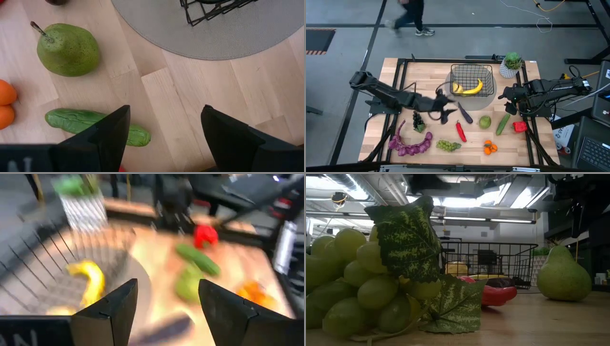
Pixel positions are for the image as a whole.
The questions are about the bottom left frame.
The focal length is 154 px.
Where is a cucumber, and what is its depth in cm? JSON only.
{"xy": [198, 259], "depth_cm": 45.0}
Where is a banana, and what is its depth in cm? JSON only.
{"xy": [92, 281], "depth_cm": 36.8}
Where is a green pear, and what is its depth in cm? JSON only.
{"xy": [186, 282], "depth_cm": 35.4}
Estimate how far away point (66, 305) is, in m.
0.35
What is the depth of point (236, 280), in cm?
43.1
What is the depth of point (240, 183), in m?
0.79
